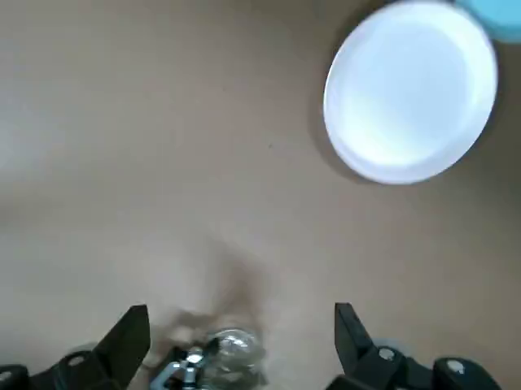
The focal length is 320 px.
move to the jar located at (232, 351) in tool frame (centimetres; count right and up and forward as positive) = [-3.5, -20.3, +27.5]
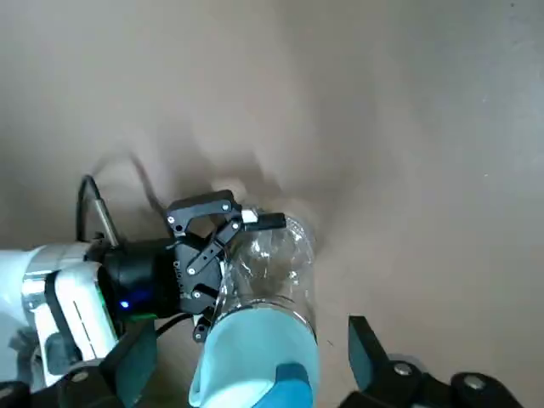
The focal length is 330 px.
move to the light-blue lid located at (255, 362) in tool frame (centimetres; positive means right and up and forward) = [+0.1, -1.6, -0.9]
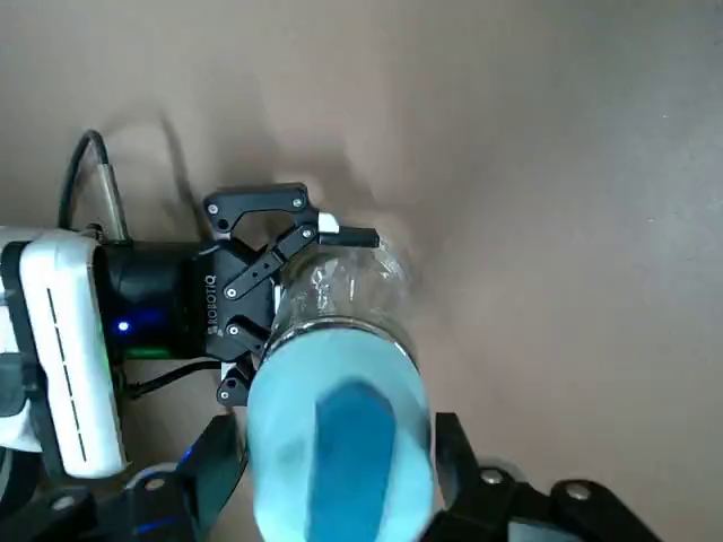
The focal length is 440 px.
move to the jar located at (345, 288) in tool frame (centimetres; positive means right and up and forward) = [+0.0, +4.3, +4.6]
